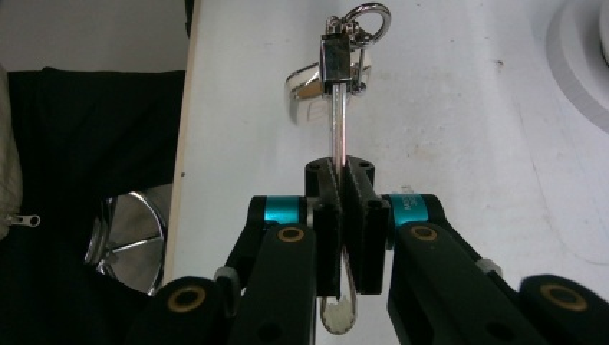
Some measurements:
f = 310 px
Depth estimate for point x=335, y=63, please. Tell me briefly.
Measured from the camera, point x=335, y=63 is 3.5 inches away.

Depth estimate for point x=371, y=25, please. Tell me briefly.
Measured from the camera, point x=371, y=25 is 10.8 inches away.

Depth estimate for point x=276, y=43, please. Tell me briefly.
Measured from the camera, point x=276, y=43 is 10.5 inches away.

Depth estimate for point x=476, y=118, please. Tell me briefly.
Measured from the camera, point x=476, y=118 is 9.7 inches away.

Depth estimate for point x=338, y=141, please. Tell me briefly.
Measured from the camera, point x=338, y=141 is 3.6 inches away.

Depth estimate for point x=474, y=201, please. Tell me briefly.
Measured from the camera, point x=474, y=201 is 8.8 inches away.

